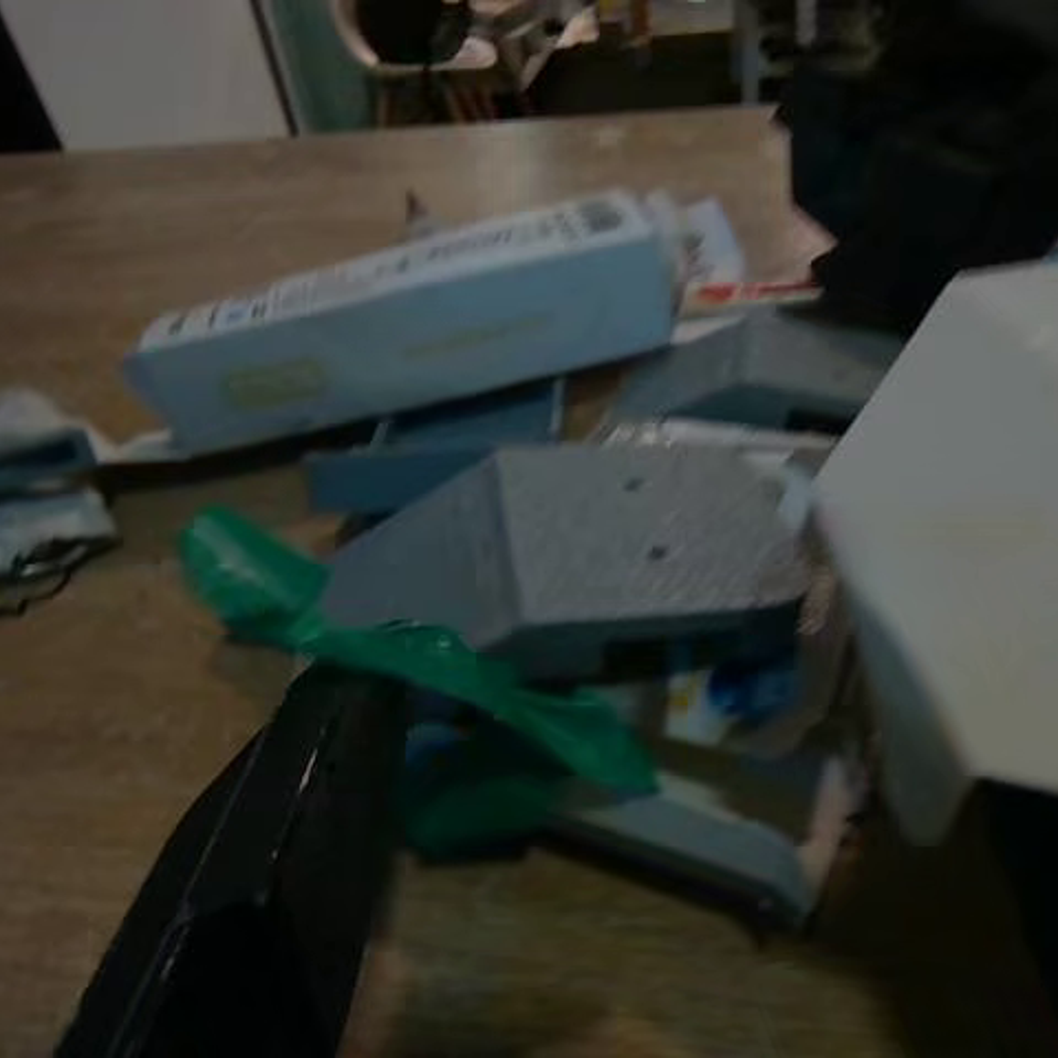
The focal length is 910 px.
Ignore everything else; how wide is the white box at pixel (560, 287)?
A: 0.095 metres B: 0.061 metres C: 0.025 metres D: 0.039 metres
D
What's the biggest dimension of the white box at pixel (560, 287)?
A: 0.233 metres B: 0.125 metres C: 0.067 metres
B
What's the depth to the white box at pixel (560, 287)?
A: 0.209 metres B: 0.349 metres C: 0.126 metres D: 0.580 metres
A
